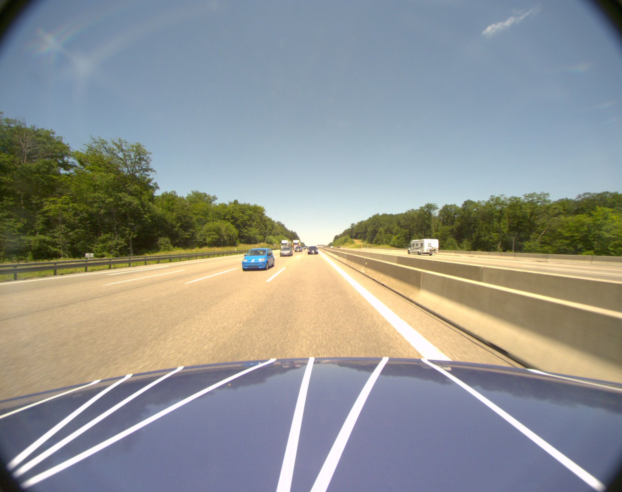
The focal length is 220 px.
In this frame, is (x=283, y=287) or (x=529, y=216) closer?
(x=283, y=287)

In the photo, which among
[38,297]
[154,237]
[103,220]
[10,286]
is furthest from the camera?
[154,237]

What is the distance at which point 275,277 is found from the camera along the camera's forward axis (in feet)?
38.4

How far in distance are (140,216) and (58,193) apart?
19290 millimetres

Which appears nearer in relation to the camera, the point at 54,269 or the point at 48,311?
the point at 48,311

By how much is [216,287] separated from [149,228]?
55.9 meters

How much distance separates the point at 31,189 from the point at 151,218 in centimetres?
1760

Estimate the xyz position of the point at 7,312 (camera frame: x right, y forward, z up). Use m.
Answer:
(-8.72, 6.24, -1.83)

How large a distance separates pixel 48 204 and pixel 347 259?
5593cm

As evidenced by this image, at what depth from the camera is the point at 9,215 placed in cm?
3190

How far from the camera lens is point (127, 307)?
6.47 meters

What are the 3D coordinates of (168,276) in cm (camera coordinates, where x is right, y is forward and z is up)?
(-876, 1335, -171)

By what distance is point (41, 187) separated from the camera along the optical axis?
132 feet

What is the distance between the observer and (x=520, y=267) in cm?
1580

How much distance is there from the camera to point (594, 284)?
8964mm

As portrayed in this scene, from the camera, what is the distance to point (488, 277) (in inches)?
221

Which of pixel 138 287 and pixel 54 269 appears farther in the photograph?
pixel 54 269

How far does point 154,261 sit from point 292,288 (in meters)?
27.9

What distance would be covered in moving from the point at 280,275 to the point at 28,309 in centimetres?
886

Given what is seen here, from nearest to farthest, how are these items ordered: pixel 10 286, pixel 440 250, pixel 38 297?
1. pixel 38 297
2. pixel 10 286
3. pixel 440 250

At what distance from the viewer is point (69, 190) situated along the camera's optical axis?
41890 mm

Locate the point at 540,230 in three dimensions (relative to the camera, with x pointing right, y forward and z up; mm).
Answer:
(58593, 55978, 4499)

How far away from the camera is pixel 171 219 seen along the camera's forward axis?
5425 centimetres
